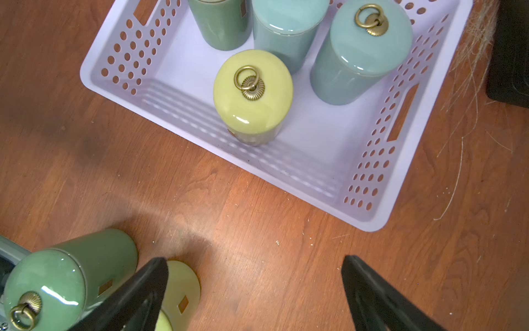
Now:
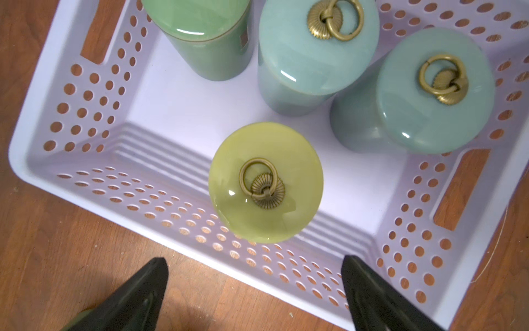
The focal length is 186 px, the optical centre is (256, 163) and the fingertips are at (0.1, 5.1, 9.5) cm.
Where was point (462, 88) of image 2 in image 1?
[382, 22]
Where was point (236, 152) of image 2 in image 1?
[233, 64]
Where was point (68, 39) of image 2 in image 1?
[128, 1]
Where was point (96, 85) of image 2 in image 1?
[138, 40]
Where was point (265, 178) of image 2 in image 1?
[251, 78]
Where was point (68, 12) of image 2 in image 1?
out of view
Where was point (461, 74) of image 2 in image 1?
[380, 14]
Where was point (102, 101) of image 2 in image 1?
[140, 53]
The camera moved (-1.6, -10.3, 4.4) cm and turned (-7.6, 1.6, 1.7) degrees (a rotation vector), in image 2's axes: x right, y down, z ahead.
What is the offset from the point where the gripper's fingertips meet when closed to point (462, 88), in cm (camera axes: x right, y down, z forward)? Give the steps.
Match in image 1: (382, 22)
Lens distortion: small, but non-square pixels can throw off triangulation
Estimated depth ≈ 11.3 cm
Right of the camera ≈ 12.6 cm
Down from the camera ≈ -4.2 cm
From the fingertips = (right, down, depth) − fingertips = (12.6, -4.2, 11.3) − (0.1, 5.1, 9.5) = (12.5, -9.3, 1.8) cm
Would closing now pinch that exact spot? no
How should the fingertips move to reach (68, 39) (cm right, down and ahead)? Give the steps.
Match in image 1: (128, 1)
Lens distortion: small, but non-square pixels can throw off triangulation
Estimated depth ≈ 13.0 cm
Right of the camera ≈ -13.2 cm
Down from the camera ≈ -8.1 cm
From the fingertips = (right, down, depth) − fingertips = (-13.2, -8.1, 13.0) − (0.1, 5.1, 9.5) = (-13.3, -13.2, 3.5) cm
Would closing now pinch that exact spot? no
